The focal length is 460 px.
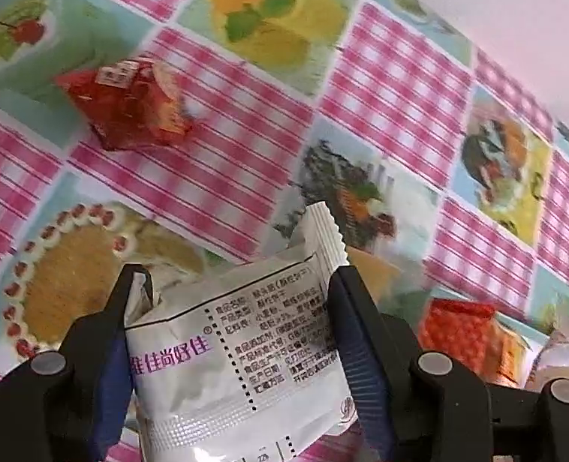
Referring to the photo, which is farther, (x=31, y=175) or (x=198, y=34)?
(x=198, y=34)

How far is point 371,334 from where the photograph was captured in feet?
0.306

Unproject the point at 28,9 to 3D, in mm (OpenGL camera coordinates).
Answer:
(-174, 147, -252)

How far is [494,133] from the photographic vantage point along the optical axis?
0.390 m

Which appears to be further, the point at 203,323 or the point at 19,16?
the point at 19,16

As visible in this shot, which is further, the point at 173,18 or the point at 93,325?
the point at 173,18

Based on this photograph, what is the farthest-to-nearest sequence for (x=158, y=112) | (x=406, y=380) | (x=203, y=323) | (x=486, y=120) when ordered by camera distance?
(x=486, y=120) > (x=158, y=112) > (x=203, y=323) > (x=406, y=380)

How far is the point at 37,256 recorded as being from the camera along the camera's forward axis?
0.228 meters

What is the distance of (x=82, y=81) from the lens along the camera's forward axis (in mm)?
209

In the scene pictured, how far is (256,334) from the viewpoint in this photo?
4.30 inches

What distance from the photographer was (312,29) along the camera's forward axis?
33.5 cm

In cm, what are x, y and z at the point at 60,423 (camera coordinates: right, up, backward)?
(-3.7, -3.5, -6.8)

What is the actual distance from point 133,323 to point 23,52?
0.237m

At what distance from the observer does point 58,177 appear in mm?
242

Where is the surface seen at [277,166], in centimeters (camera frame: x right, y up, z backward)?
(-0.5, 4.2, -30.0)

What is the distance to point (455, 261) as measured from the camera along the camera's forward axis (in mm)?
344

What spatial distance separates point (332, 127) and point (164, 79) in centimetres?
13.8

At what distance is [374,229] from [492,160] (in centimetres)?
15.2

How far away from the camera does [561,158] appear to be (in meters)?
0.427

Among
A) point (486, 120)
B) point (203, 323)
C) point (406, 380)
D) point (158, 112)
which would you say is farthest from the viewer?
point (486, 120)

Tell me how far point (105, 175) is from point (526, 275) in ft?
1.165

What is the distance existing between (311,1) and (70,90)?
0.722 feet

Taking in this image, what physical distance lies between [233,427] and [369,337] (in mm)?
39
